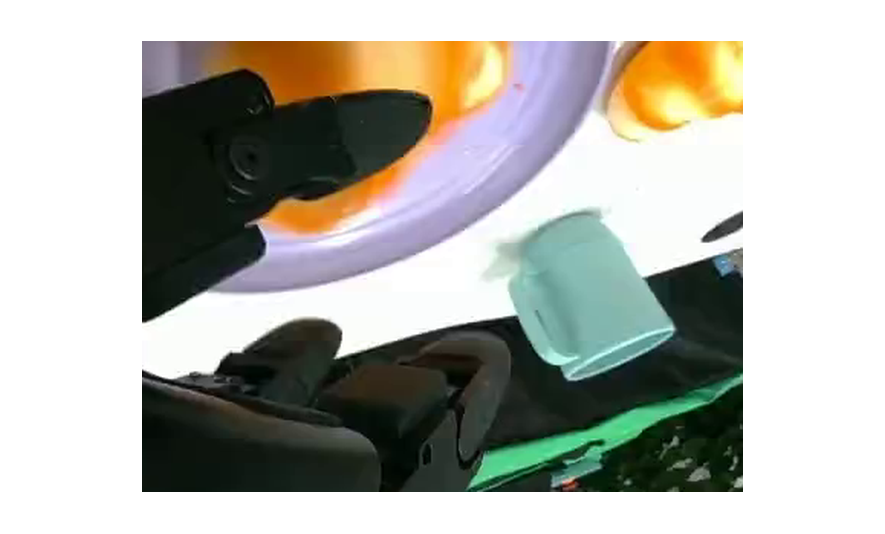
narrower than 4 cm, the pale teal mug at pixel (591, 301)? No.
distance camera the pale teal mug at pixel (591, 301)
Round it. 38 cm.
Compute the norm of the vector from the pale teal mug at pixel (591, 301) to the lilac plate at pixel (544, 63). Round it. 19 cm.
